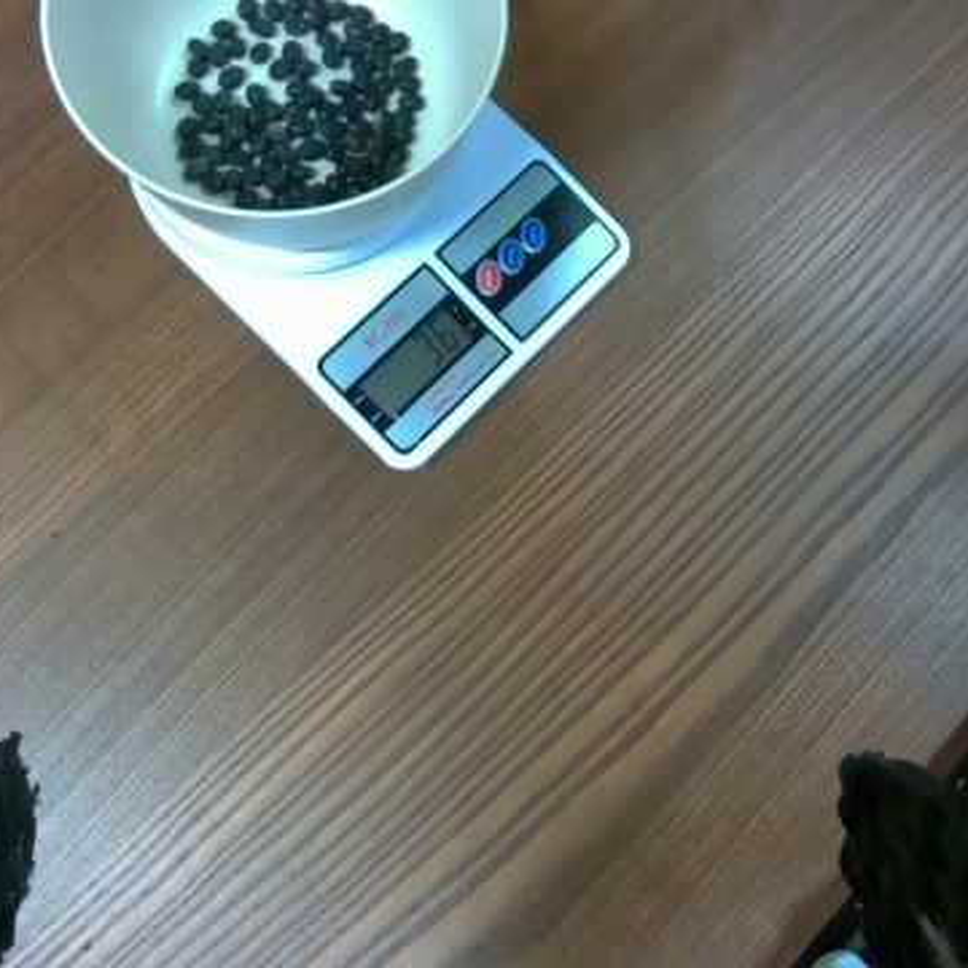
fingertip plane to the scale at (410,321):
12 in.
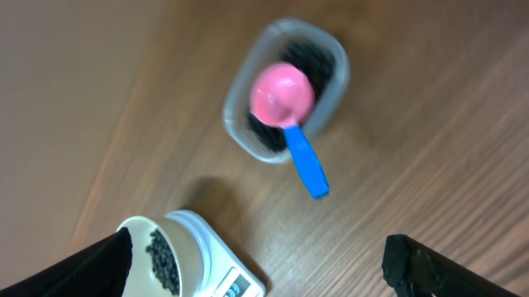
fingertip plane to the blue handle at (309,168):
7 in.
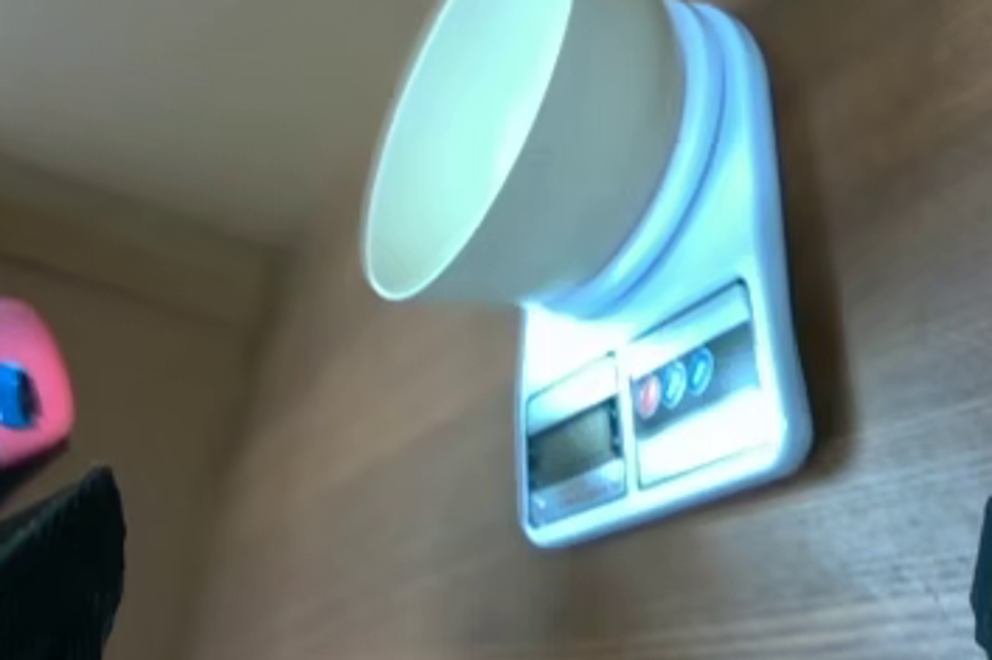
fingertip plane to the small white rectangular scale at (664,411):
7 in.
